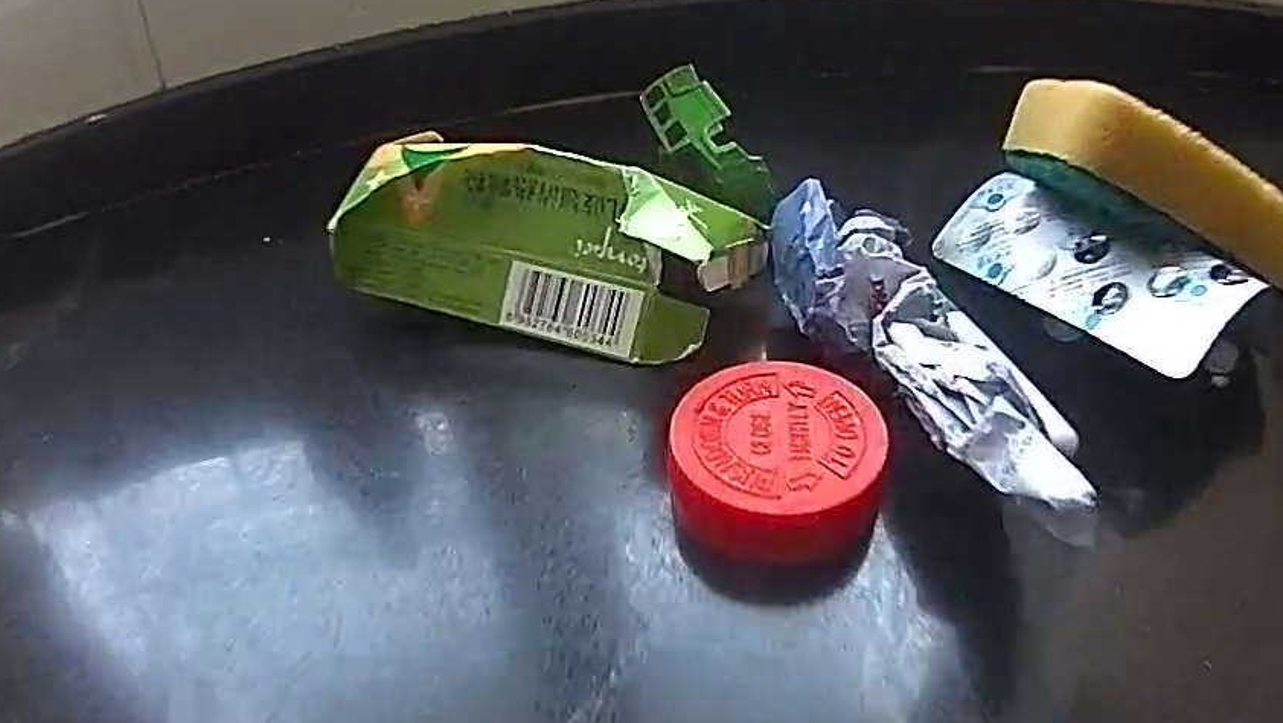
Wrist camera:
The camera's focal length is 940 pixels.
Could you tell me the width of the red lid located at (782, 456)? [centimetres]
approximately 4.9 cm

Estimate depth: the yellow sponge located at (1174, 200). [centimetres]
approximately 21.1 cm

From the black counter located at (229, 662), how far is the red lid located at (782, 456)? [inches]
approximately 5.3 in

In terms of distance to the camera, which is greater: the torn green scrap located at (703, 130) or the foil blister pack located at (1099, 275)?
the torn green scrap

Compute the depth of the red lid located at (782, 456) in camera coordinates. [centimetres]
approximately 20.7 cm

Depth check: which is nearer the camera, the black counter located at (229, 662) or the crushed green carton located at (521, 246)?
the black counter

